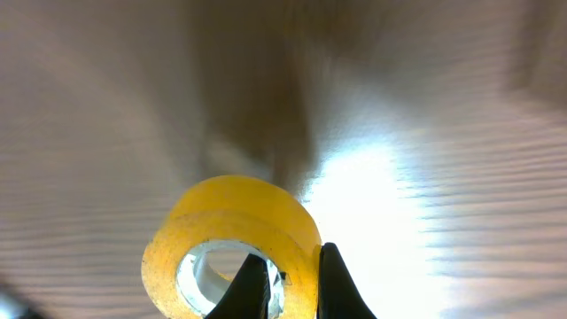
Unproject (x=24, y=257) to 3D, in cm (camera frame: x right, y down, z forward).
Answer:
(-14.6, 5.4, 15.9)

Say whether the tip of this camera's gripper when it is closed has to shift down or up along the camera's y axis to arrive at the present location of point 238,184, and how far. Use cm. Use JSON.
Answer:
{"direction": "up", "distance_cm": 2.6}

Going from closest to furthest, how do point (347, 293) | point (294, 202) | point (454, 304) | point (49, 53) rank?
point (347, 293) → point (294, 202) → point (49, 53) → point (454, 304)

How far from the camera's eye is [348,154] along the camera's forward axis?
118 mm

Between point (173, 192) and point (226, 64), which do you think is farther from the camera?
point (173, 192)

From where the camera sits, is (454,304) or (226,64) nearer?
(226,64)

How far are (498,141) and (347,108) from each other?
0.06 meters

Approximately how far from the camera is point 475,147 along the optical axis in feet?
0.37

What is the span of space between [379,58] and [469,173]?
0.199 ft

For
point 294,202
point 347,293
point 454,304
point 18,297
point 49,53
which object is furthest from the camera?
point 18,297

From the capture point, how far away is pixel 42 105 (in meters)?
0.12

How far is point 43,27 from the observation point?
0.354ft

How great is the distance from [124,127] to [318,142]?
82 millimetres

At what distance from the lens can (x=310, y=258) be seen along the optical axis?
0.08 meters

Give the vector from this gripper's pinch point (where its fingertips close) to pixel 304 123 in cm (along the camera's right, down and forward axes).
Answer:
(0.8, -4.8, 1.9)

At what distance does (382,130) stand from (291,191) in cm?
4.6

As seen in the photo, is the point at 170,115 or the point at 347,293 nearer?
the point at 347,293

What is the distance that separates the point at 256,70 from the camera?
0.353 feet

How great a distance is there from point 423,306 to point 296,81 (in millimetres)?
133

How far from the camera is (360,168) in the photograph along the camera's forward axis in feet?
0.40

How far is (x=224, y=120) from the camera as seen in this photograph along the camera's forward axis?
117 mm

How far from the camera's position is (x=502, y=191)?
120 millimetres

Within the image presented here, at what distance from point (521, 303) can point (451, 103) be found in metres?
0.12

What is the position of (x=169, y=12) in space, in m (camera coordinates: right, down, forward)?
(-0.042, -0.053, 0.102)

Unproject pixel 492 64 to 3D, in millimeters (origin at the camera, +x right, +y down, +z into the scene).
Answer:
(73, -34, 100)

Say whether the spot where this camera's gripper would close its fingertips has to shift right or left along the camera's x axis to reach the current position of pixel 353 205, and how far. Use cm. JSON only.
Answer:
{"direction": "right", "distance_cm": 3.1}

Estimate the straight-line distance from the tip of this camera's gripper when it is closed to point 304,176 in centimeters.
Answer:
4.0
